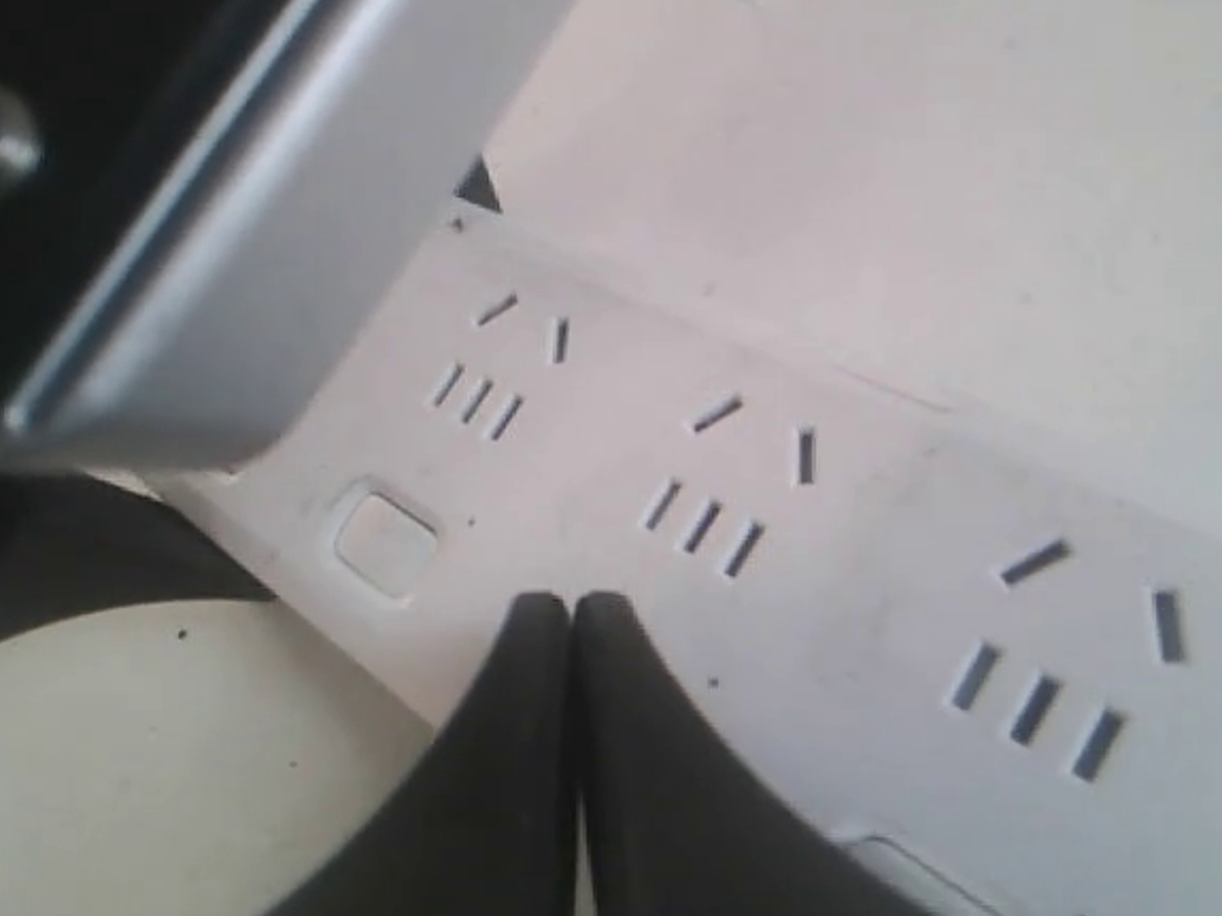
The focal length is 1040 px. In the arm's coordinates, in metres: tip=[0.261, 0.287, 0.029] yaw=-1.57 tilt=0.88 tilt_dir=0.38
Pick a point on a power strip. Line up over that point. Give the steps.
Power strip: pixel (908, 572)
Where the gripper would land: (611, 732)
Error right in the picture ~ 0.041 m
Error up in the picture ~ 0.013 m
Picture right, in the arm's axes = (cos(yaw), sin(yaw)) = (cos(-1.57), sin(-1.57)) = (0.001, -1.000)
Picture up, in the arm's axes = (-sin(yaw), cos(yaw)) = (1.000, 0.001)
Move = error right * picture right + error up * picture up = 0.041 * (0.001, -1.000) + 0.013 * (1.000, 0.001) = (0.013, -0.041) m
New position = tip + move = (0.261, 0.287) + (0.013, -0.041) = (0.274, 0.246) m
Length of the move = sqrt(0.013**2 + (-0.041)**2) = 0.043 m
Already lined up (within 0.02 m)? 0.043 >= 0.02, so no
